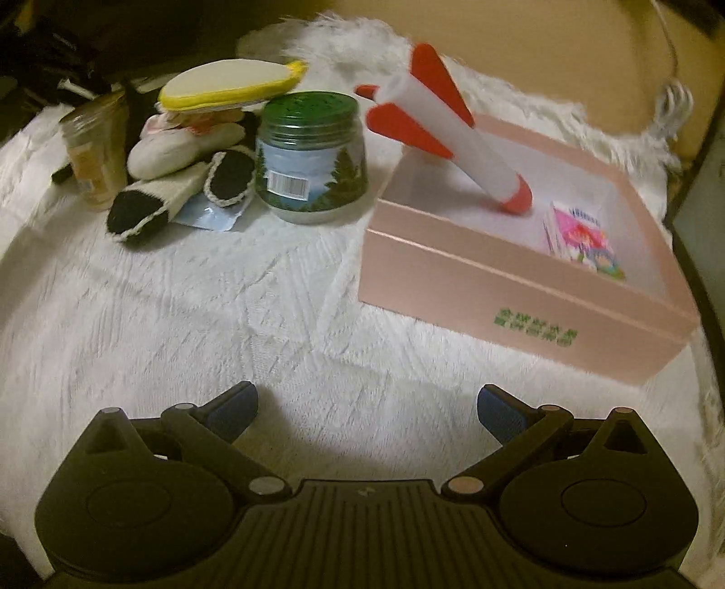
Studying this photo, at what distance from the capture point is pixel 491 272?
133 mm

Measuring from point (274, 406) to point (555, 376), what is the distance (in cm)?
12.5

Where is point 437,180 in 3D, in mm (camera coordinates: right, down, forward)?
(57, -110, 263)

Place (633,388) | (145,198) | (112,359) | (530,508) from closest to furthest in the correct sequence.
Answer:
(530,508)
(112,359)
(633,388)
(145,198)

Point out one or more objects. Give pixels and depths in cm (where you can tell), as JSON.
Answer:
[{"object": "pink box", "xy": [521, 290], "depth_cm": 13.3}, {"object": "white cable", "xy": [671, 100]}, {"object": "pink tissue pack", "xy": [585, 240], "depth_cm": 21.4}, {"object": "tan jar", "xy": [95, 154]}, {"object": "green-lidded jar", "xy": [311, 159], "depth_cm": 18.1}, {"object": "red-and-white plush rocket", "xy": [444, 132], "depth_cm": 18.3}]

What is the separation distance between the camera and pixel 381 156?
0.293 meters

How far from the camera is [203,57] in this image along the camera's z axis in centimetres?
27.5

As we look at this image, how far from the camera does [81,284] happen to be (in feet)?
0.478

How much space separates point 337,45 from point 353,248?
11.83 inches

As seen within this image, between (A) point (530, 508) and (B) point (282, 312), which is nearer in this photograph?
(A) point (530, 508)

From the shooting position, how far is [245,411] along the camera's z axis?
103mm

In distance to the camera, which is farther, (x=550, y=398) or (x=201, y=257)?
(x=201, y=257)

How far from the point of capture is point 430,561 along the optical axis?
3.9cm

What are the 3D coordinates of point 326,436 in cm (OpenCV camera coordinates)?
(-1.5, 4.3, 11.1)

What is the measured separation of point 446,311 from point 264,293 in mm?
85

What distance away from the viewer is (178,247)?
174 millimetres

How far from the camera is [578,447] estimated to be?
0.075 m

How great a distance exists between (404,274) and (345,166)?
92mm
